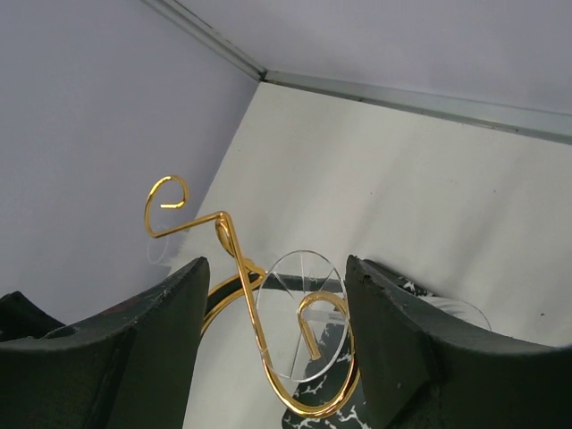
**Which object, the surface at x=246, y=213 or the surface at x=133, y=244, has more distance to the camera?**
The surface at x=133, y=244.

**Compute the depth of the surface at x=256, y=43 in camera coordinates.**
66.3 cm.

**Please tell me the depth of the surface at x=276, y=244 as seen from the camera.**
60.7 cm.

**How far is the surface at x=46, y=22 from where the picture was taken?**
58.7 cm.

**If I'm looking through this camera, how far away is the surface at x=457, y=145?**
42.7 cm.

**Can you tell how far the surface at x=301, y=58 is from the camera?**
61.5 cm.

**Distance of the surface at x=133, y=244 relative to the surface at x=46, y=22?**
46.3 cm.

